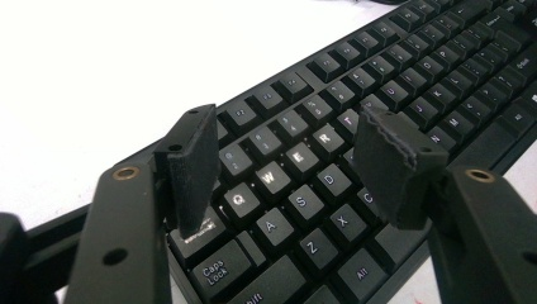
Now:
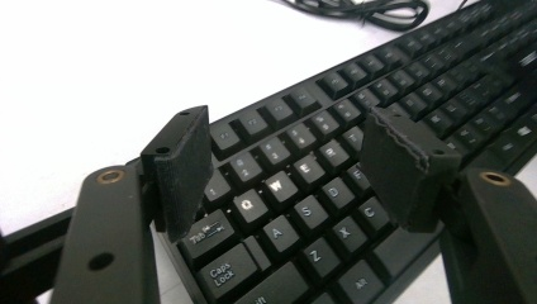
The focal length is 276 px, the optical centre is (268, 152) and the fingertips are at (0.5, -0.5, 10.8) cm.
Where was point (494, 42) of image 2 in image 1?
[500, 5]
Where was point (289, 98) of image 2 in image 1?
[278, 84]
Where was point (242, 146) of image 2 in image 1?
[231, 138]
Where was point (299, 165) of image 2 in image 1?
[292, 154]
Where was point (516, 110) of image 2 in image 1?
[525, 78]
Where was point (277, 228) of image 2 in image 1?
[271, 221]
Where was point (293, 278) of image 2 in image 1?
[289, 271]
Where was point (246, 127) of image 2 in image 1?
[234, 118]
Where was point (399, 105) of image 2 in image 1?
[396, 83]
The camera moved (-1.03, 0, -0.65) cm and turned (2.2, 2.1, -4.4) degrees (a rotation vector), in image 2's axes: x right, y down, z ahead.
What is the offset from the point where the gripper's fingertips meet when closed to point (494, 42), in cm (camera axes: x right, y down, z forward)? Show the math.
Same point in image 1: (500, 5)
Lens distortion: small
Without the rotation = (500, 5) rotated by (-2.2, -2.1, 4.4) degrees = (489, 39)
Disparity in x = 489 - 494 = -5 px, too small to triangulate
Estimated depth ≈ 24.0 cm
Right of the camera ≈ 19.9 cm
Down from the camera ≈ -9.6 cm
Offset = (right, down, depth) - fingertips = (19.9, -9.6, 24.0) - (0.5, -0.5, 10.8) = (19.4, -9.1, 13.2) cm
Between the fingers? no
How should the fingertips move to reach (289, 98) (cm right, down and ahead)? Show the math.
Same point in image 1: (278, 84)
Lens distortion: small
Without the rotation = (278, 84) rotated by (-2.2, -2.1, 4.4) degrees = (273, 96)
Disparity in x = 273 - 289 = -16 px
Pixels from centre = 273 - 268 = 5 px
Depth = (focal length × move right - pixels from centre × move ahead) / disparity = (276 × (-1.03) - 5 × (-0.65)) / (-16) = (-284.28 - (-3.25)) / (-16) = -281.03 / (-16) = 17.6 cm
Right of the camera = (x - centre x) × depth / focal length = (289 - 268) × 17.6 / 276 = 1.3 cm
Down from the camera = (y - centre y) × depth / focal length = (98 - 152) × 17.6 / 276 = -3.4 cm
Offset = (right, down, depth) - fingertips = (1.3, -3.4, 17.6) - (0.5, -0.5, 10.8) = (0.8, -2.9, 6.8) cm
Between the fingers? no
